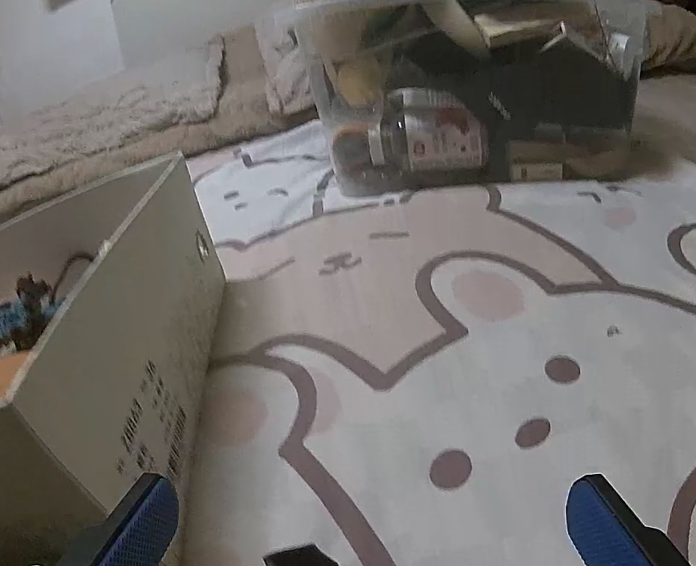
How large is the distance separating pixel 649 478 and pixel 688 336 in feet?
0.36

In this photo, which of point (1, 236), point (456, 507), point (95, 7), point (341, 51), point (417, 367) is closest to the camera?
point (456, 507)

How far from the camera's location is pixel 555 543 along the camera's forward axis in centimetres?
14.6

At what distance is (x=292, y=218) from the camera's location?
1.511 feet

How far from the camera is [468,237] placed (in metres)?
0.36

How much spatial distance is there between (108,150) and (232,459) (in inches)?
29.60

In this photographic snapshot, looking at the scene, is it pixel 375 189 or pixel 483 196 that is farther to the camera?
pixel 375 189

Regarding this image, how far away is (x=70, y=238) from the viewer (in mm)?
343

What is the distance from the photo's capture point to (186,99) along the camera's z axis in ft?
2.55

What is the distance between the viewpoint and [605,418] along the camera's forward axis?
0.623 ft

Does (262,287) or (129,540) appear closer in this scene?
(129,540)

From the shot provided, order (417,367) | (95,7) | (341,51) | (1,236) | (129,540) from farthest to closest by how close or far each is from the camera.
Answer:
(95,7) → (341,51) → (1,236) → (417,367) → (129,540)

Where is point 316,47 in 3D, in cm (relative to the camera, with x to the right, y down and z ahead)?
(-3.4, -24.3, 43.0)

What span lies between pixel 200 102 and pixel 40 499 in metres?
0.79

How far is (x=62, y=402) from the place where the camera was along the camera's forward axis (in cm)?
13.1

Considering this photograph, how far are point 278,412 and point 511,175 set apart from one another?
1.115 ft

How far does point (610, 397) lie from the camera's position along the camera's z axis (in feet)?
0.66

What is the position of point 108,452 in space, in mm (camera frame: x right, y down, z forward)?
(-92, 61, 150)

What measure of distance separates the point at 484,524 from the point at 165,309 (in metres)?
0.19

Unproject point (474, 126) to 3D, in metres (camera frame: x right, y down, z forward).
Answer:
(0.120, -0.156, 0.421)

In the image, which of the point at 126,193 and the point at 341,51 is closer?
the point at 126,193

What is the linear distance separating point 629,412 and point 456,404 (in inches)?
3.52

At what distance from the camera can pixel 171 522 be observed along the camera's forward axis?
0.10 meters
